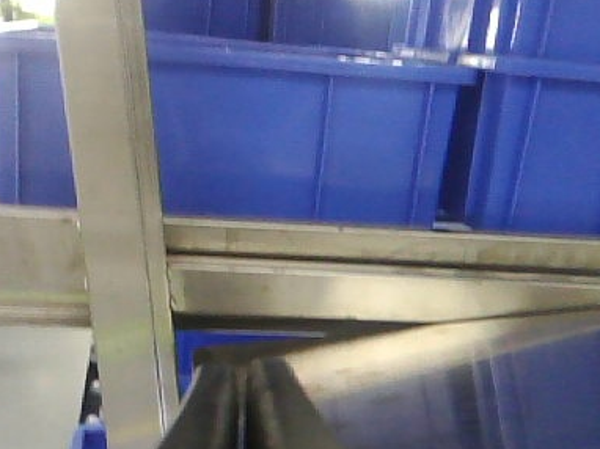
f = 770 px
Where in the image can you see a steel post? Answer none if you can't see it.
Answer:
(107,159)
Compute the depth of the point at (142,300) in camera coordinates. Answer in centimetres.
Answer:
61.3
